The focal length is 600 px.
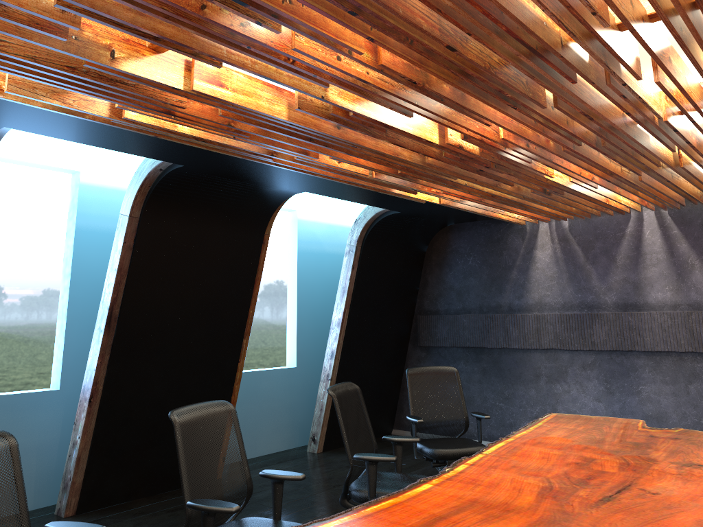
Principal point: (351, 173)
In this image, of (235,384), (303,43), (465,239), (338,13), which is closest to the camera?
(338,13)

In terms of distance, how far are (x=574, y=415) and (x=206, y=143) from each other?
4107 millimetres

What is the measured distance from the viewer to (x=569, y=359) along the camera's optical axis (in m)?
7.61

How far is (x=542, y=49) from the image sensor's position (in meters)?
2.87

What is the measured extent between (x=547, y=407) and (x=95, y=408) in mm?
5375

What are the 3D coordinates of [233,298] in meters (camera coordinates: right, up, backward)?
(-1.28, -1.36, -6.53)

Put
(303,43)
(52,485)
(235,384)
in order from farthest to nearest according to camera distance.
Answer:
(235,384) → (52,485) → (303,43)

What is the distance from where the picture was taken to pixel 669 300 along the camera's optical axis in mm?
7004

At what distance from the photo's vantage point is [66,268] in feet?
20.7

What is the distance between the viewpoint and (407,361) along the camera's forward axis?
359 inches

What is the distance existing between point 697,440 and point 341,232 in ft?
19.8

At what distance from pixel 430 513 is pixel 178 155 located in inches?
131

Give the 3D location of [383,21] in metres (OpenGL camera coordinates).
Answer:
(0.13, 0.64, -2.52)

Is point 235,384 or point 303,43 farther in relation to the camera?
point 235,384

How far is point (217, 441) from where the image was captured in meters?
3.51

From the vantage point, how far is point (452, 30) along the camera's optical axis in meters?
2.80

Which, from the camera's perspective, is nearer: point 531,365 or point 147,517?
point 147,517

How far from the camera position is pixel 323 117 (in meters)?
3.71

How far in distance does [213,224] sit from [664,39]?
4528mm

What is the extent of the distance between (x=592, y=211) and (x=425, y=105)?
4.60m

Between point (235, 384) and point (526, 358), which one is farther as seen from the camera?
point (526, 358)

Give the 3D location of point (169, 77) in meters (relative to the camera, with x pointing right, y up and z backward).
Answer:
(-0.97, 0.51, -3.21)

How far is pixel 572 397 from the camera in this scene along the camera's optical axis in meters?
7.50
